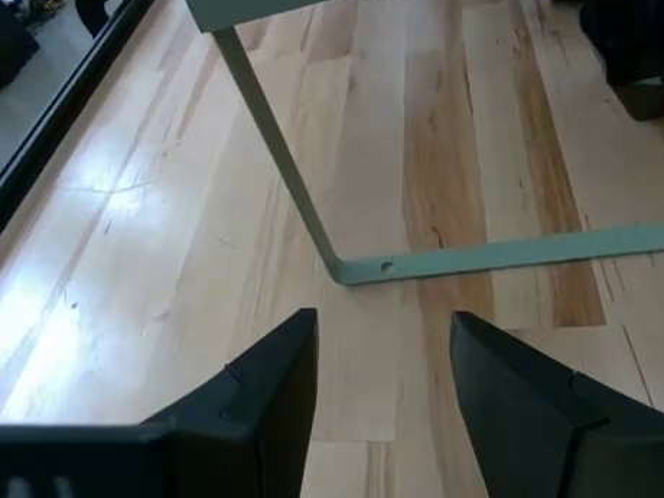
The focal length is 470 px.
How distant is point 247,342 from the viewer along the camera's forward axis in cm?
24.7

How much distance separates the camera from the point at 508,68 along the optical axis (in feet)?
1.02

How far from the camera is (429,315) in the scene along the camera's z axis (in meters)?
0.22

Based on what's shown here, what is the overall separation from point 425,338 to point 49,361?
0.22 meters

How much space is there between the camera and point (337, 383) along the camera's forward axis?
0.712 ft

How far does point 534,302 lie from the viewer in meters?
0.21

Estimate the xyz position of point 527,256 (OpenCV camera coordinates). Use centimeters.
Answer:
(9.5, 0.4, 22.4)

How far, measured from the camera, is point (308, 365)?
0.286 ft

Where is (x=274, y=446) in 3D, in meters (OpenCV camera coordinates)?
(-0.008, 0.028, 0.065)

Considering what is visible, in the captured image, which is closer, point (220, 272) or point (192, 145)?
point (220, 272)

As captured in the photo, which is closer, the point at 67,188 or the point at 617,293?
the point at 617,293

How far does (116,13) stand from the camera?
21.92 inches

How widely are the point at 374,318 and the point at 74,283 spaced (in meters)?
0.21

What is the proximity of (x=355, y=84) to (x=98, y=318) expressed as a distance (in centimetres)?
24.1

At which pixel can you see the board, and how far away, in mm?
[464, 261], 233 mm

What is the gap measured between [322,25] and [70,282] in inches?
11.82

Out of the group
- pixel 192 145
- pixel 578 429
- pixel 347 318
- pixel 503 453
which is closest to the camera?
pixel 578 429

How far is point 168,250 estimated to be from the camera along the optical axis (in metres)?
0.31
